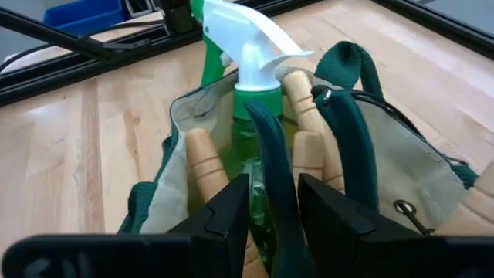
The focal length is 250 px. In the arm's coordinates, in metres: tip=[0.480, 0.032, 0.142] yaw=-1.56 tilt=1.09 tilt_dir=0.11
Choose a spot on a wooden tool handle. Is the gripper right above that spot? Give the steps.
Wooden tool handle: at (471, 220)
Where the gripper would land: (272, 182)
Gap right in the image ~ 0.067 m
Gap up in the image ~ -0.023 m
Image right, in the arm's axes = (cos(yaw), sin(yaw)) = (cos(-1.56), sin(-1.56)) = (0.011, -1.000)
Image up, in the arm's axes = (-sin(yaw), cos(yaw)) = (1.000, 0.011)
Move = gap right * image right + gap up * image up = 0.067 * (0.011, -1.000) + (-0.023) * (1.000, 0.011) = (-0.022, -0.067) m
Target = tip + move = (0.480, 0.032) + (-0.022, -0.067) = (0.458, -0.035) m
Length of the move = sqrt((-0.022)**2 + (-0.067)**2) = 0.071 m
Lined up (within 0.02 m)? 0.071 >= 0.02, so no
